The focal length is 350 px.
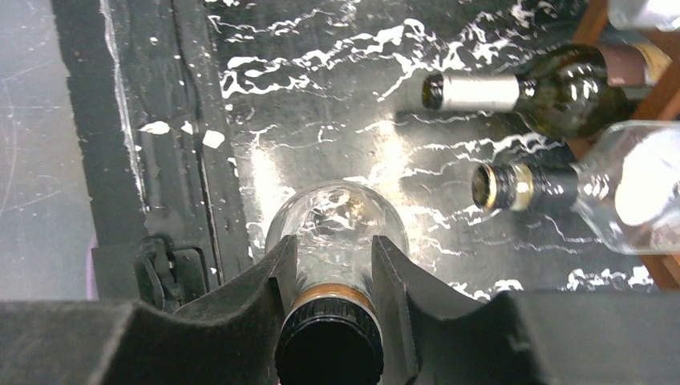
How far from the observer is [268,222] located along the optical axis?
14.30 inches

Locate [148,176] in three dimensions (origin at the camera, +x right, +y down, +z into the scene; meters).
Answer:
(-0.202, -0.021, 0.364)

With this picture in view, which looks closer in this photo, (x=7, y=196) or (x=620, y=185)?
(x=620, y=185)

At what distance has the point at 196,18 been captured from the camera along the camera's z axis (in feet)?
1.173

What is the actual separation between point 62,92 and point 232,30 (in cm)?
18.8

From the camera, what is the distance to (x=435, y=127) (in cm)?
36.0

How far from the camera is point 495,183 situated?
8.02 inches

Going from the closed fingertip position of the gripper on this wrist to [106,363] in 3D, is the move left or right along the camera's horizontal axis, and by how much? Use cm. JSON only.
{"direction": "left", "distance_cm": 1.9}

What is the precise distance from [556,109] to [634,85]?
0.158 feet

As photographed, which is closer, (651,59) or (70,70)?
(651,59)

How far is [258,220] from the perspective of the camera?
36.3 cm

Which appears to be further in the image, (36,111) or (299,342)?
(36,111)

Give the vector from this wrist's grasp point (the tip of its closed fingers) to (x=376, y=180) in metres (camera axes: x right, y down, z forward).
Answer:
(0.039, -0.036, 0.213)

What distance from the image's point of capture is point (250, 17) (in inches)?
13.96

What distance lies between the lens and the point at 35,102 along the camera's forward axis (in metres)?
0.356

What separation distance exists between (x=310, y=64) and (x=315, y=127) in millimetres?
64

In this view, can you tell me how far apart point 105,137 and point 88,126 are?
21mm

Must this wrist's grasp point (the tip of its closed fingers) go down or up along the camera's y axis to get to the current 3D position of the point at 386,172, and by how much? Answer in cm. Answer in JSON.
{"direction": "up", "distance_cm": 4.3}

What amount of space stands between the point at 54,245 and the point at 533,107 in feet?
1.576

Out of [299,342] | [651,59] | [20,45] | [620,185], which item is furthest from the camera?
[20,45]

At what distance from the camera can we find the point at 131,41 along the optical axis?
0.357m

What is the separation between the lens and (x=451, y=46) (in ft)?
1.168

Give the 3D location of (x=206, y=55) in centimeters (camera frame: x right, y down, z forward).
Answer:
(-14.0, -14.6, 36.0)

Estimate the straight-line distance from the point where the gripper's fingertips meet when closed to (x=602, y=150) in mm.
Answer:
183

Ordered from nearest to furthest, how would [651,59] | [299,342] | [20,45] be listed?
[299,342] < [651,59] < [20,45]

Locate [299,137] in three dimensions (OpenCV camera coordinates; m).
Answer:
(-0.042, -0.060, 0.360)

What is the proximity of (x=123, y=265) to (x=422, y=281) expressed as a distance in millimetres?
374
